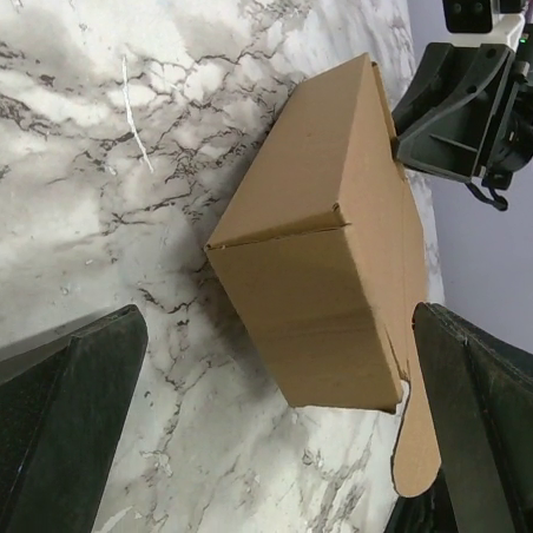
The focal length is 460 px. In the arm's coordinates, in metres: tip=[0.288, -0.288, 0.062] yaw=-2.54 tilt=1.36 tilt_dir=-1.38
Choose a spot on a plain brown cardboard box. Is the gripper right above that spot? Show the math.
Plain brown cardboard box: pixel (316, 241)
Going straight down, the gripper lands at: (157, 321)
Gap right in the image ≈ -0.002 m
Gap up in the image ≈ 0.022 m
Image right, in the arm's axes = (cos(yaw), sin(yaw)) = (cos(-2.54), sin(-2.54)) = (-0.824, -0.566)
Image up, in the arm's axes = (-sin(yaw), cos(yaw)) = (0.566, -0.824)
Move = gap right × image right + gap up × image up = -0.002 × (-0.824, -0.566) + 0.022 × (0.566, -0.824) = (0.014, -0.017) m
Target = tip + move = (0.288, -0.288) + (0.014, -0.017) = (0.302, -0.305) m
Distance to move = √(0.014² + (-0.017)²) = 0.022 m
Lined up (within 0.02 m)? 0.022 ≥ 0.02, so no
